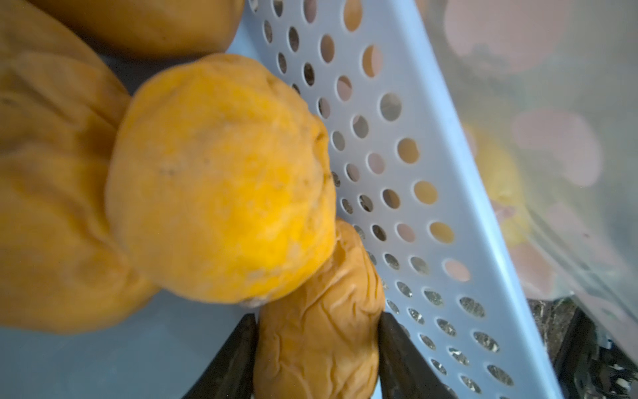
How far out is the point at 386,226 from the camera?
97 mm

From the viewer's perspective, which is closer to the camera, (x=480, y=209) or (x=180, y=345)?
(x=480, y=209)

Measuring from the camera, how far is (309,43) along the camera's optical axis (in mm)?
88

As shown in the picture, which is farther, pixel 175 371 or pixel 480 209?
pixel 175 371

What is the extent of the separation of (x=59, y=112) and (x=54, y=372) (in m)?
0.092

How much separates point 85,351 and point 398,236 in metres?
0.130

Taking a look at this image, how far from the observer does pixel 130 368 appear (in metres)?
0.091

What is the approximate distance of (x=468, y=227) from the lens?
70mm

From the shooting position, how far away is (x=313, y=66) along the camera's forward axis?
9.3 centimetres

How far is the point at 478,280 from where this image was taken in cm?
7.4

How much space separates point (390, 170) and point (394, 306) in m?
0.077

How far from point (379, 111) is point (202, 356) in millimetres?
124

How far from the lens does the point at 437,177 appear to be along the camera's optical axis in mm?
70

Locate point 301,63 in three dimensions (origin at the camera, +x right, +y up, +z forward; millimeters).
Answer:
(-6, 55, 98)

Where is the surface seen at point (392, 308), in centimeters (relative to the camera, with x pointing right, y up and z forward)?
(4.2, -5.7, 12.4)

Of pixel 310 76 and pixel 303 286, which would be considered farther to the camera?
pixel 310 76

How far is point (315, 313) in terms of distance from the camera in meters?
0.073

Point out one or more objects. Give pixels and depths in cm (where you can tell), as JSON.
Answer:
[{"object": "wrinkled potato", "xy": [317, 352], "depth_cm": 7.0}, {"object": "smooth yellow potato", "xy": [221, 179]}]
